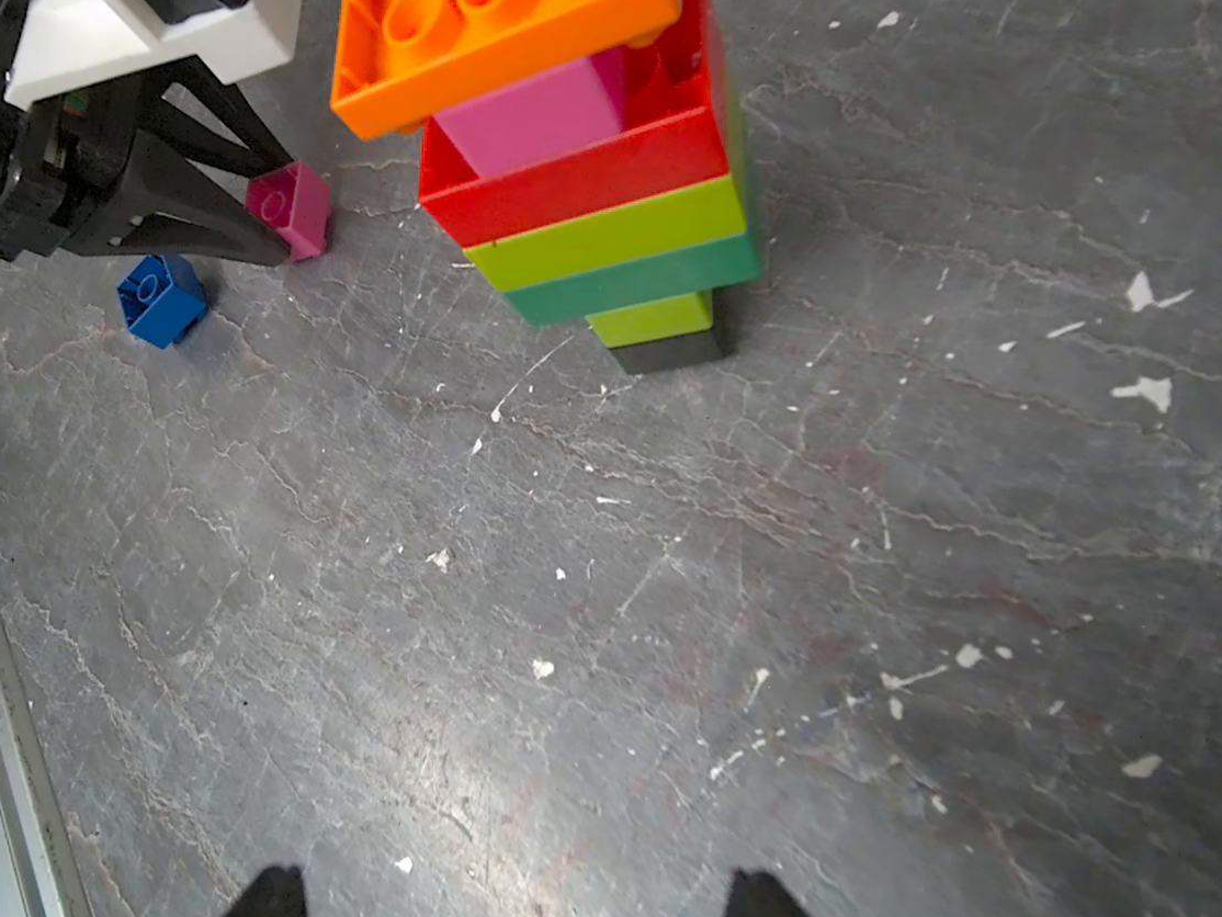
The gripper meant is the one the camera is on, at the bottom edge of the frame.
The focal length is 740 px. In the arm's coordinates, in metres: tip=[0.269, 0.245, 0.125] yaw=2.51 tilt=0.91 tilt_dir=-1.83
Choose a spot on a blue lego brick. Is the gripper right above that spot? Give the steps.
Blue lego brick: pixel (163, 303)
Where the gripper would land: (721, 844)
Gap right in the image ≈ -0.230 m
Gap up in the image ≈ 0.203 m
Image right, in the arm's axes = (cos(yaw), sin(yaw)) = (cos(2.51), sin(2.51)) = (-0.807, 0.590)
Image up, in the arm's axes = (-sin(yaw), cos(yaw)) = (-0.590, -0.807)
Move = gap right × image right + gap up × image up = -0.230 × (-0.807, 0.590) + 0.203 × (-0.590, -0.807) = (0.066, -0.300) m
Target = tip + move = (0.269, 0.245) + (0.066, -0.300) = (0.335, -0.055) m
Distance to move = √(0.066² + (-0.300)²) = 0.307 m
Lined up (within 0.02 m)? 0.307 ≥ 0.02, so no
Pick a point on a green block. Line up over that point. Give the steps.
Green block: pixel (668, 317)
Where the gripper would land: (721, 844)
Gap right in the image ≈ 0.003 m
Gap up in the image ≈ 0.128 m
Image right, in the arm's axes = (cos(yaw), sin(yaw)) = (cos(2.51), sin(2.51)) = (-0.807, 0.590)
Image up, in the arm's axes = (-sin(yaw), cos(yaw)) = (-0.590, -0.807)
Move = gap right × image right + gap up × image up = 0.003 × (-0.807, 0.590) + 0.128 × (-0.590, -0.807) = (-0.078, -0.102) m
Target = tip + move = (0.269, 0.245) + (-0.078, -0.102) = (0.191, 0.143) m
Distance to move = √((-0.078)² + (-0.102)²) = 0.128 m
Lined up to begin with (within 0.02 m)? 0.128 ≥ 0.02, so no
